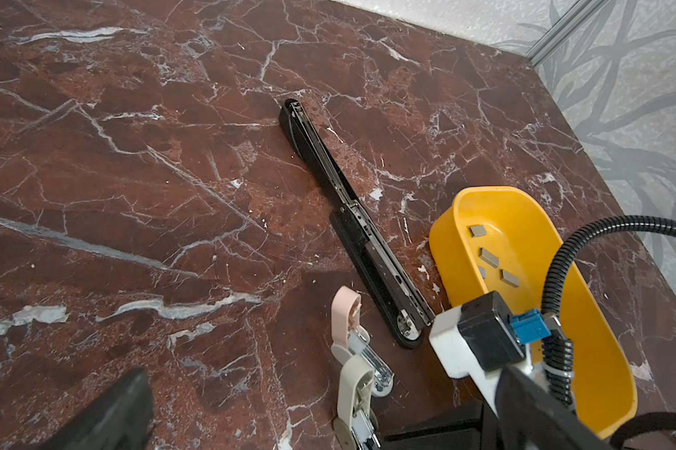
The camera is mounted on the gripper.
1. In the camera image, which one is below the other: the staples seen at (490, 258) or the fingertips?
the fingertips
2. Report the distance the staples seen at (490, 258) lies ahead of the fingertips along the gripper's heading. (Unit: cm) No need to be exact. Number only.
30
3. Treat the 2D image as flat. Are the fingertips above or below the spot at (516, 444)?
above
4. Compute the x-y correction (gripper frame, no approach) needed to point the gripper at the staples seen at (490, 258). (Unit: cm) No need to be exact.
22 to the right; 19 down
